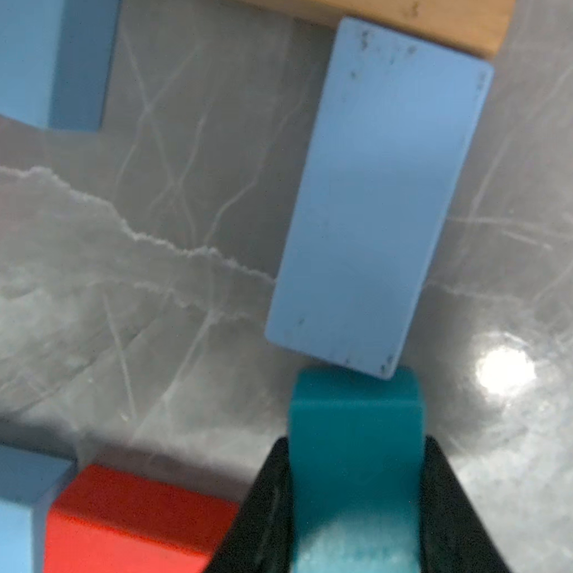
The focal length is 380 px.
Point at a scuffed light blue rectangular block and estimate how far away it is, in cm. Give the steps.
Pixel: (404, 91)
Endpoints: (302, 177), (443, 223)
Size in pixels = √((443 - 302)² + (223 - 177)²) = 148 px
True size ≈ 2.7 cm
Distance = focal length · true size / size in pixels = 380 · 2.7 / 148 = 6.9 cm
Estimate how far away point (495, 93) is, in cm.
7.8
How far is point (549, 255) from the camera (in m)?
0.084
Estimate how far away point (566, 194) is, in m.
0.081
